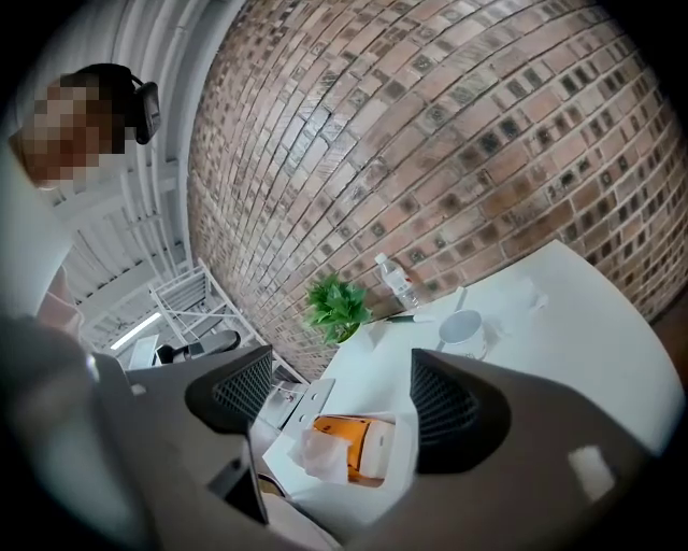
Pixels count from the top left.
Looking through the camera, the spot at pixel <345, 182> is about 434 millimetres away.
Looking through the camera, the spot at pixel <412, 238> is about 428 millimetres away.
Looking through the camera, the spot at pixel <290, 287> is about 800 millimetres away.
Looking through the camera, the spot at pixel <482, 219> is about 317 millimetres away.
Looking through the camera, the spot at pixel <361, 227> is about 485 millimetres away.
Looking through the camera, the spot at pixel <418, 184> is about 354 millimetres away.
